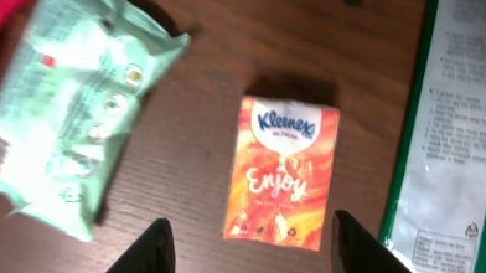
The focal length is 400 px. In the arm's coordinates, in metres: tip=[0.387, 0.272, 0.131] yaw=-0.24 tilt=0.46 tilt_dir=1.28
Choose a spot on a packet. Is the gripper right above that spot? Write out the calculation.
Packet: at (280, 176)
Spot straight below the gripper: (238, 178)
Gap right in the picture ≈ 0.021 m
Gap up in the picture ≈ 0.001 m
Picture right, in the arm's axes = (cos(yaw), sin(yaw)) = (cos(-0.24), sin(-0.24)) = (0.971, -0.238)
Picture up, in the arm's axes = (-sin(yaw), cos(yaw)) = (0.238, 0.971)
Move = gap right × picture right + gap up × picture up = 0.021 × (0.971, -0.238) + 0.001 × (0.238, 0.971) = (0.021, -0.004) m
Target = tip + move = (0.387, 0.272) + (0.021, -0.004) = (0.408, 0.268) m
Length of the move = √(0.021² + (-0.004)²) = 0.021 m
Lined up (within 0.02 m)? 0.021 ≥ 0.02, so no
